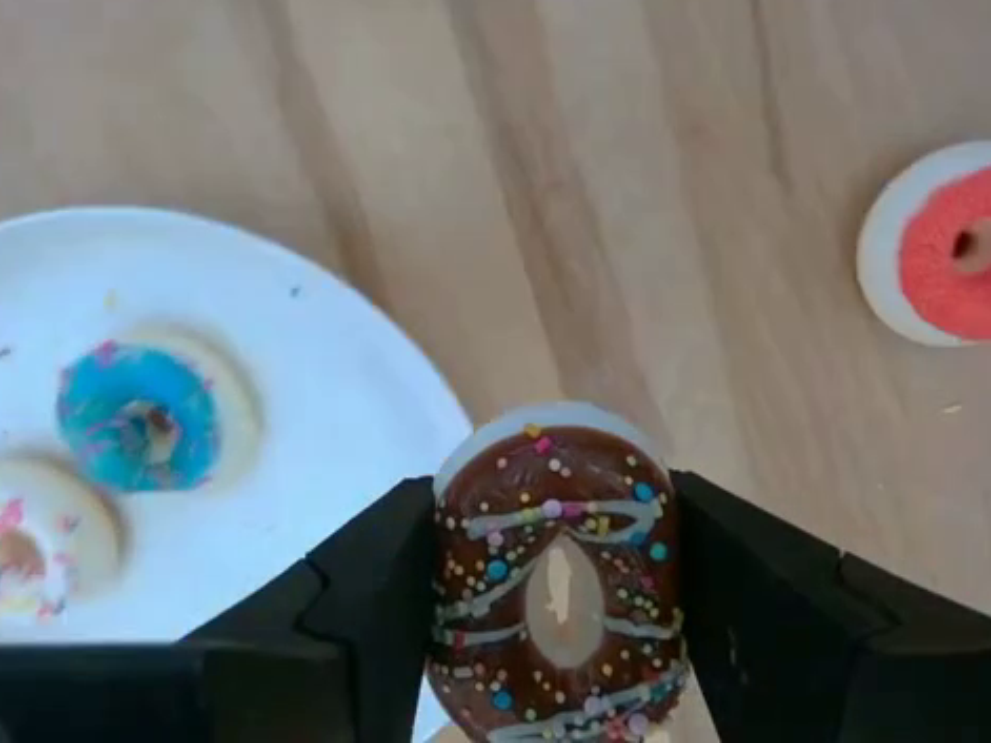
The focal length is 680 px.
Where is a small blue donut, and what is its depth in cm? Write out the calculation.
Location: (139, 428)
Opposite edges: (58, 419), (216, 412)
Size in pixels = √((216 - 58)² + (419 - 412)²) = 158 px
True size ≈ 4.0 cm
Distance = focal length · true size / size in pixels = 680 · 4.0 / 158 = 17.2 cm
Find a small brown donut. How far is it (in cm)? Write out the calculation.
Location: (560, 668)
Opposite edges: (435, 584), (679, 580)
Size in pixels = √((679 - 435)² + (584 - 580)²) = 244 px
True size ≈ 3.2 cm
Distance = focal length · true size / size in pixels = 680 · 3.2 / 244 = 8.9 cm
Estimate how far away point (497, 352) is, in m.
0.20
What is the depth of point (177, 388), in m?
0.18
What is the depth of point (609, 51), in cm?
16.9
